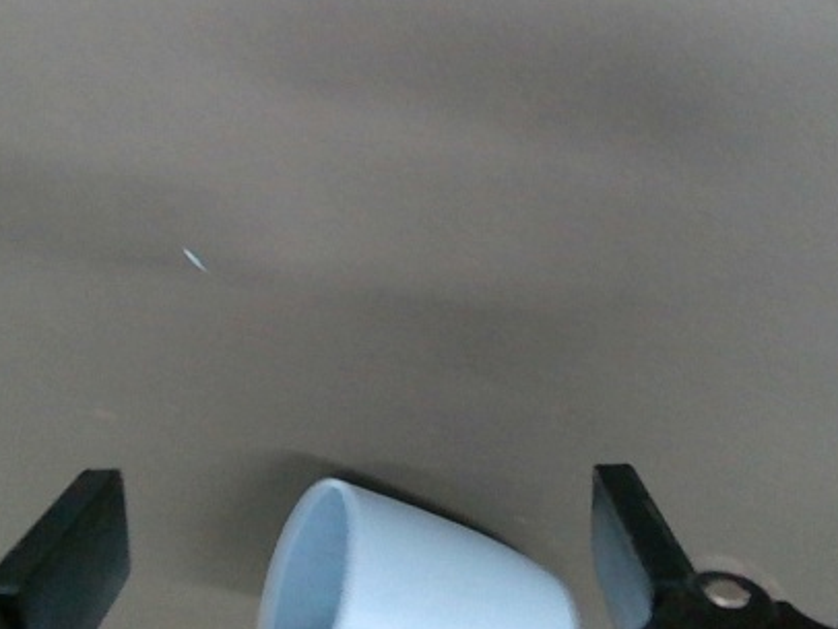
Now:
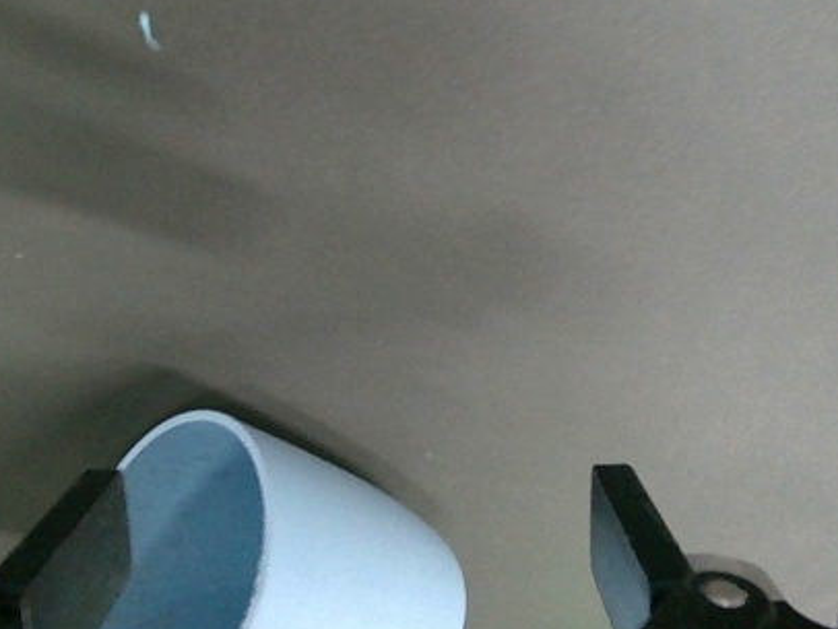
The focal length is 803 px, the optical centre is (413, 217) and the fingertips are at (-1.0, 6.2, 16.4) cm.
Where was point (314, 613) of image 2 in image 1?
[400, 625]
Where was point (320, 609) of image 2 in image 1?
[406, 622]
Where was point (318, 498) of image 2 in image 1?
[402, 540]
